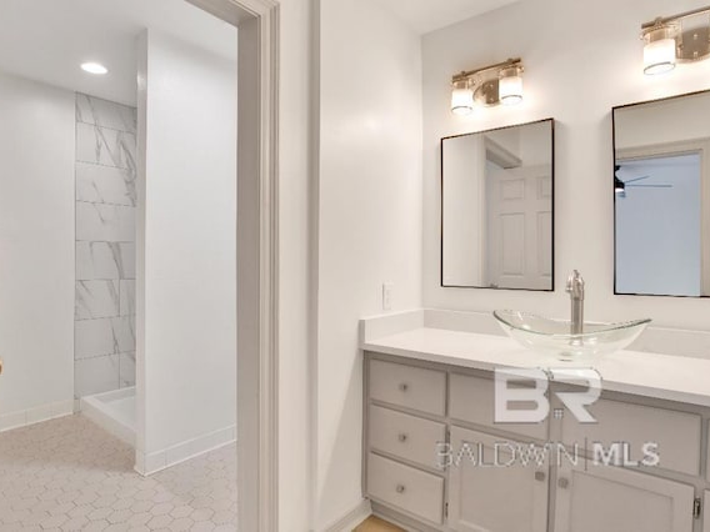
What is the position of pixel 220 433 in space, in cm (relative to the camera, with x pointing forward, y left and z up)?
(290, 90, -113)

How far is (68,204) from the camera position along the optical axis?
341 centimetres

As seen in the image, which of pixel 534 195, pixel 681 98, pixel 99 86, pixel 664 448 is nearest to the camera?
pixel 664 448

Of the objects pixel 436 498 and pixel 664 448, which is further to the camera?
pixel 436 498

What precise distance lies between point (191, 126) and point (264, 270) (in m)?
1.59

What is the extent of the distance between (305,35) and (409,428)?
1.73m

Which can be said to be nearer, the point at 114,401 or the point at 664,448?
the point at 664,448

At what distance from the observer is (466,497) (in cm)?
178

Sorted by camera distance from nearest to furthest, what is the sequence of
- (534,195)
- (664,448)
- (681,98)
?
(664,448) → (681,98) → (534,195)

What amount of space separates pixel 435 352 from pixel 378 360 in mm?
323

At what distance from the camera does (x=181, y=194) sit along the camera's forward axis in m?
2.69

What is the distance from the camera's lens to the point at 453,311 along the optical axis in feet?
7.83

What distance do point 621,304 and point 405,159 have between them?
1241 millimetres

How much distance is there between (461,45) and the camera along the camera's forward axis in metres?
2.37

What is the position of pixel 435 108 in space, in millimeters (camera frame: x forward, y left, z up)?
(2464, -453, 892)

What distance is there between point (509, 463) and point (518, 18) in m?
2.08

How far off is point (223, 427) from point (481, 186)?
2263 millimetres

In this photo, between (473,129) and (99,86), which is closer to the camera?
(473,129)

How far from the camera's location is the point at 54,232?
3.33 meters

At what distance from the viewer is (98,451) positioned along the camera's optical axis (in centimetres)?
276

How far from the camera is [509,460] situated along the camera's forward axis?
5.53 feet

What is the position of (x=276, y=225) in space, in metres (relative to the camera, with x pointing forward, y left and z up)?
(1.65, 0.30, 0.16)

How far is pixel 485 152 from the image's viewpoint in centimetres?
228
